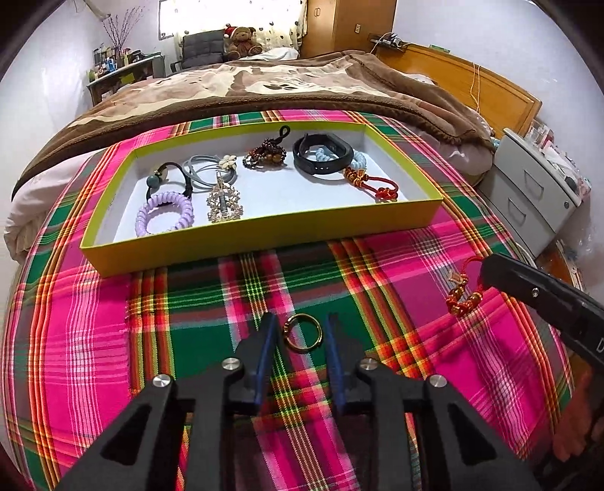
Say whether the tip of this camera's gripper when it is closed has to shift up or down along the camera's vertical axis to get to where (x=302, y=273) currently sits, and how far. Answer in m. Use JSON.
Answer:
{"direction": "up", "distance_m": 0.026}

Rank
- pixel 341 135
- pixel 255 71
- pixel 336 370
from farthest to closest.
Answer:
1. pixel 255 71
2. pixel 341 135
3. pixel 336 370

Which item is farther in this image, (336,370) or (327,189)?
(327,189)

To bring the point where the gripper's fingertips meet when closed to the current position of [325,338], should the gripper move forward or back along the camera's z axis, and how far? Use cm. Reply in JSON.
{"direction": "back", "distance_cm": 2.7}

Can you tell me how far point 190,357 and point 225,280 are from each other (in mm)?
52

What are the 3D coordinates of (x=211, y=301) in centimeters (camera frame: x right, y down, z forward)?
(-5.2, 2.5, 13.1)

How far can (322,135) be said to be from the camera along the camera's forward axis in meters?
0.225

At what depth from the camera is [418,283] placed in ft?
0.488

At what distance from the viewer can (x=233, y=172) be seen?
197mm

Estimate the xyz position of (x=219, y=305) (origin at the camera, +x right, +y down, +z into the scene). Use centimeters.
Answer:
(-4.7, 2.7, 13.0)

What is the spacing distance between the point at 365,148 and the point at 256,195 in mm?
159

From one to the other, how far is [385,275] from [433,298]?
0.041 metres

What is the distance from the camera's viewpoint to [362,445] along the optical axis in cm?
8.7

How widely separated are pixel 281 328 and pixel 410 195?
0.170 metres

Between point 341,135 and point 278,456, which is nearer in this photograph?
point 278,456

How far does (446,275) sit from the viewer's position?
0.156m

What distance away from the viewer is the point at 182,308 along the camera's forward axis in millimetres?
126

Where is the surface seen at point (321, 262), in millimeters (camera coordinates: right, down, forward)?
(15, 2, 153)

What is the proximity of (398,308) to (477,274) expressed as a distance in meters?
0.098

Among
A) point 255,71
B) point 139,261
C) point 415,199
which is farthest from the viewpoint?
point 255,71

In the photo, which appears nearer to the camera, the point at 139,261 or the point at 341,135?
the point at 139,261

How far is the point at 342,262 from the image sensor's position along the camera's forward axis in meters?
0.155

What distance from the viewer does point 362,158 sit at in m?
0.229

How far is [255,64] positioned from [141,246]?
1.706 meters

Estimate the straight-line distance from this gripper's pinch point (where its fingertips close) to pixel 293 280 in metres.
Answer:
0.026

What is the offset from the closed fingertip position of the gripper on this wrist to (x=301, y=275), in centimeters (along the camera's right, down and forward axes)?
(0.2, -2.5, 1.6)

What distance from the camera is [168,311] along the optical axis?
0.123m
